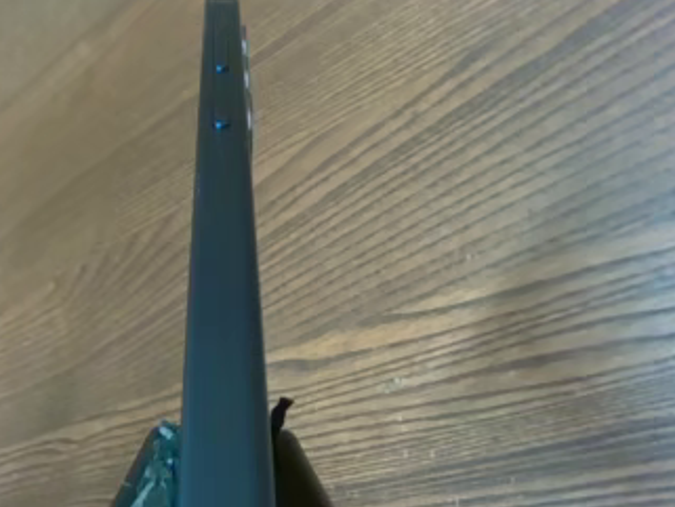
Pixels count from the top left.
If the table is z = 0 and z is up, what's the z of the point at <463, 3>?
0.0cm.
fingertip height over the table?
20.9cm.
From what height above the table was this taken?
28.4cm.
